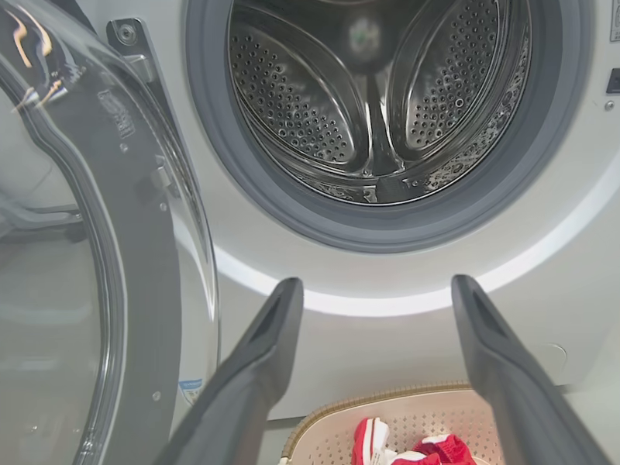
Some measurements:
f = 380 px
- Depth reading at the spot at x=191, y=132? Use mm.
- around 330 millimetres
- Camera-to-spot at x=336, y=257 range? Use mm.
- around 387 millimetres
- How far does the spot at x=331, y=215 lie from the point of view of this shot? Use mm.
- around 371 millimetres
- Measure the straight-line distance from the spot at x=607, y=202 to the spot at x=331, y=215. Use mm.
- around 266 millimetres
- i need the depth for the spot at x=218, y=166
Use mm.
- around 343 millimetres
